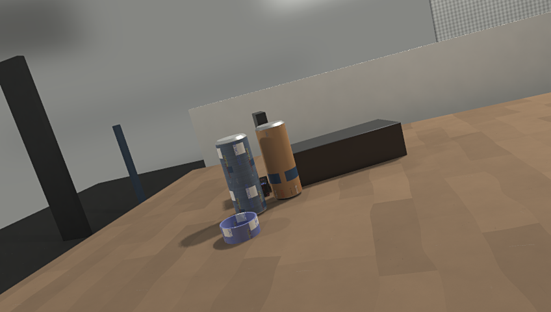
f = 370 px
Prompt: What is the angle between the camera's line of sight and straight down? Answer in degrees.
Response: 79

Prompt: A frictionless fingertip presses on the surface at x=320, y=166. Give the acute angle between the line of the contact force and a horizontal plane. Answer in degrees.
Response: 0

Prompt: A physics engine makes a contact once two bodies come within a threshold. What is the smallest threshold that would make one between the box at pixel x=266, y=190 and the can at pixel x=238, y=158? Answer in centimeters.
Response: 4.8

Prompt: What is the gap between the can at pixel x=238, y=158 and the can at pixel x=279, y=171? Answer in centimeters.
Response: 2.7

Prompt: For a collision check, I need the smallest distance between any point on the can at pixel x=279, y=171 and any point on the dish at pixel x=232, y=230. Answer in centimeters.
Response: 9.8

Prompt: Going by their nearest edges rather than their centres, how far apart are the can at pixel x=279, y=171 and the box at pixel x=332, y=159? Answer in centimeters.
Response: 0.6

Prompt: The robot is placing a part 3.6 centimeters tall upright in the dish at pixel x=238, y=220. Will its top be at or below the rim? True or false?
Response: False

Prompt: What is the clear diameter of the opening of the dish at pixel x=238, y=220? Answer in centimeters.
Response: 5.2

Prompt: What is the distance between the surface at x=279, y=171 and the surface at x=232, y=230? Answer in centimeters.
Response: 15.8

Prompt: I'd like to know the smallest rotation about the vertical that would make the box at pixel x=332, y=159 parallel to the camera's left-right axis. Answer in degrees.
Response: 9

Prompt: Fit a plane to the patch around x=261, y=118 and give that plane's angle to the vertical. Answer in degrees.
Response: 0

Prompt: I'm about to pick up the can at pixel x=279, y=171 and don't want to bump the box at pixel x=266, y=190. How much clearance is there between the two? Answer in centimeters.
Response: 1.7

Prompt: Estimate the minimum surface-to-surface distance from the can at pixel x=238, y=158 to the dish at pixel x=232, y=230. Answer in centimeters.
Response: 3.2

